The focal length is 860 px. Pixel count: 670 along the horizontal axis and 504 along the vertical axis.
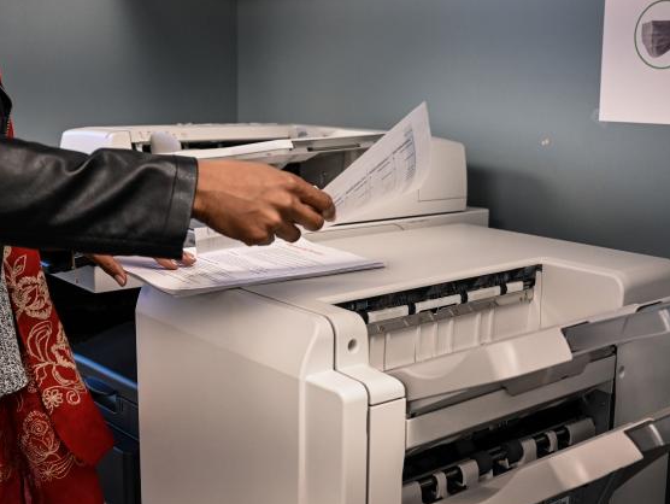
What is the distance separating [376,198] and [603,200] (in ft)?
2.00

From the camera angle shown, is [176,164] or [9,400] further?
[9,400]

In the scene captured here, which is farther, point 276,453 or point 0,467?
point 0,467

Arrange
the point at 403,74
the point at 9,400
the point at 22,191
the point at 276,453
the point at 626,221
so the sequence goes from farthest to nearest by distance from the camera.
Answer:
the point at 403,74 > the point at 626,221 > the point at 9,400 > the point at 276,453 > the point at 22,191

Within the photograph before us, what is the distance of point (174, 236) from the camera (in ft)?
2.23

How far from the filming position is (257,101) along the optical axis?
6.81 ft

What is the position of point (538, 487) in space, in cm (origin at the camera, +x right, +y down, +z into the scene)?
(19, 22, 81)

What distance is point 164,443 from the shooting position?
1.08 m

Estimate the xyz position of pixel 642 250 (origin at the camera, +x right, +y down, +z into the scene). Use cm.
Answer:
(48, 0, 134)

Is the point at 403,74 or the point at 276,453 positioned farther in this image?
the point at 403,74

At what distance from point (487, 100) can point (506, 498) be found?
89cm

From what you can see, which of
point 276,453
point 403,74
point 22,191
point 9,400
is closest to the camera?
point 22,191

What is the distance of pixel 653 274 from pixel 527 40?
0.53 meters

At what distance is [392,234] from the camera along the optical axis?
132 centimetres

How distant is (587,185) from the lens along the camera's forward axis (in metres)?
1.41

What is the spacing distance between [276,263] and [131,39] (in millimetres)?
1065

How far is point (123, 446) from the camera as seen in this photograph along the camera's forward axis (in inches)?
48.7

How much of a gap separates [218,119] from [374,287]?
1.24 m

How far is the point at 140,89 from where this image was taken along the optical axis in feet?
6.45

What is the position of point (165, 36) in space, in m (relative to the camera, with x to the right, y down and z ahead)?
(-0.39, -0.50, 1.99)

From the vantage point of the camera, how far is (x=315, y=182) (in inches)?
58.5

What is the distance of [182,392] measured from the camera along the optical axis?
3.36ft

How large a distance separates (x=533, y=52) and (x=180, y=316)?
795 millimetres
